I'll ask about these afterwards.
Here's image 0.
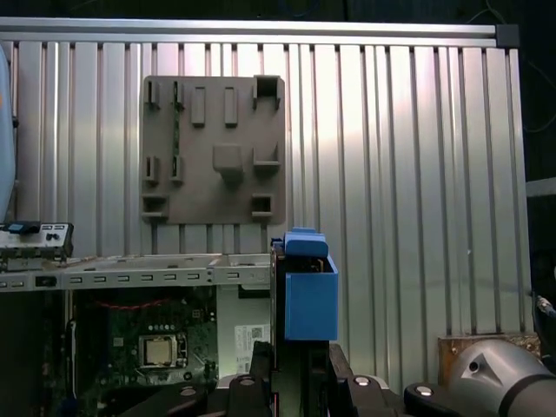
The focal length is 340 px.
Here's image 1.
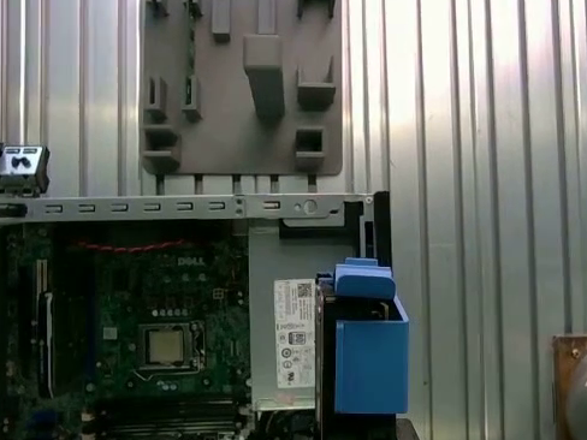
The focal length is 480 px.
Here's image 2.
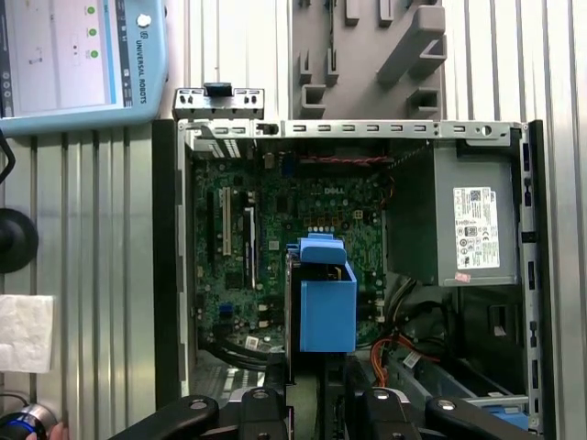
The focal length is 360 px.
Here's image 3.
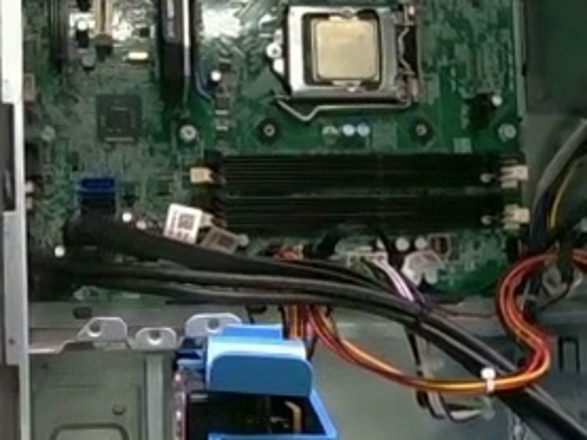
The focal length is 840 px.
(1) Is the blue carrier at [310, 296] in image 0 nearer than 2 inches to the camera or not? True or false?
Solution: False
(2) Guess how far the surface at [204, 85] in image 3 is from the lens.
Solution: 16.0 inches
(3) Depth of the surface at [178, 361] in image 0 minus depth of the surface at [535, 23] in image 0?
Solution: -37.7 inches
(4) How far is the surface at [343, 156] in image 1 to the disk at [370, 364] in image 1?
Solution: 16.0 inches
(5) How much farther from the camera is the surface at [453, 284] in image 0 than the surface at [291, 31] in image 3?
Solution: 4.3 inches
